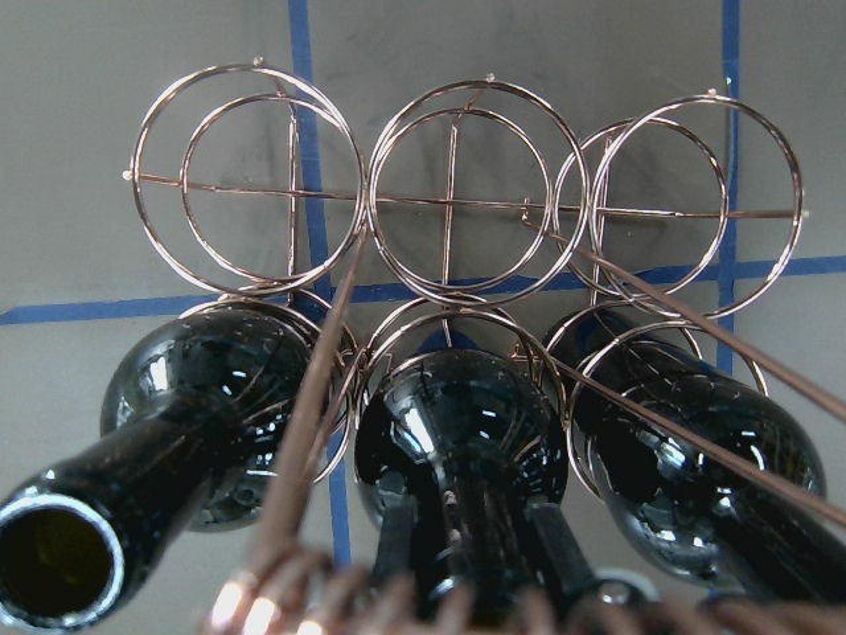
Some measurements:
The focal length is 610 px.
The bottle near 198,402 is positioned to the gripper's left.
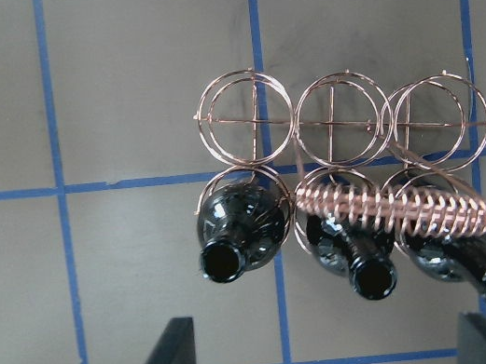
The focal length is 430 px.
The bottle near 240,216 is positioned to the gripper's left.
